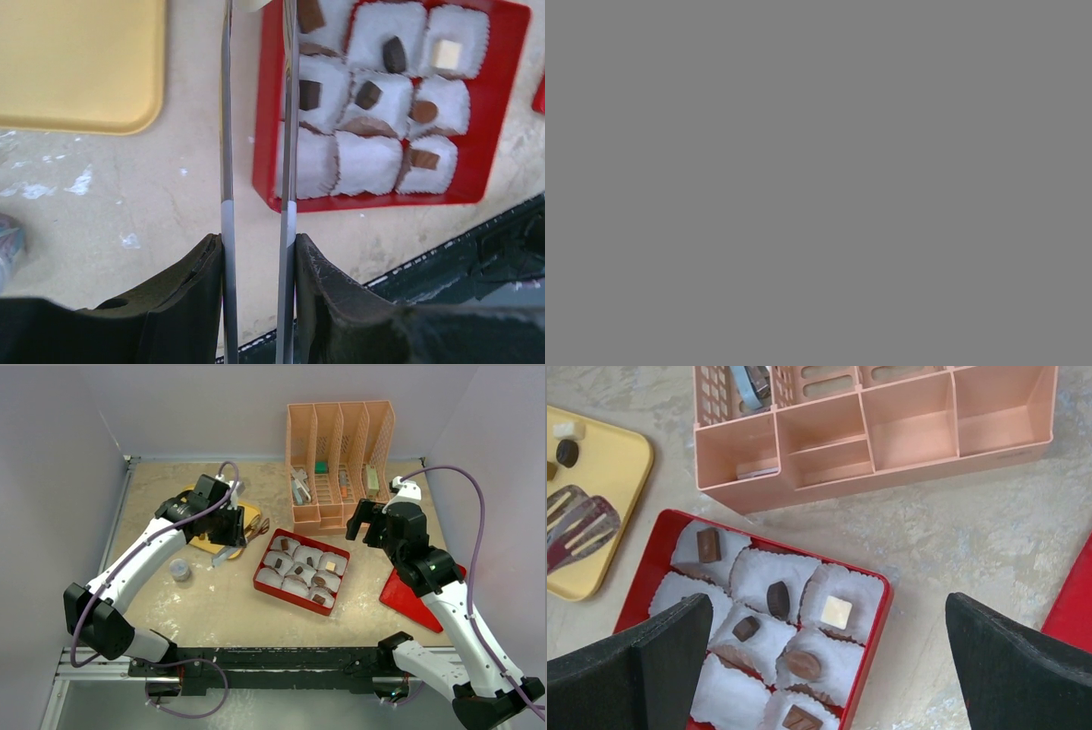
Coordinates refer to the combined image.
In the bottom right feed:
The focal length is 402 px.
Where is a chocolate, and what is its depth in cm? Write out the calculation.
Location: (778, 599)
Opposite edges: (778, 582), (778, 618)
Size in pixels = 618 - 582 = 36 px
Actual size ≈ 3.8 cm
Distance from the camera = focal length * actual size / size in pixels = 402 * 3.8 / 36 = 42.4 cm
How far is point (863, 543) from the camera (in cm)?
42.1
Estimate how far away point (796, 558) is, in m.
0.421
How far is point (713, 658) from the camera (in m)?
0.420
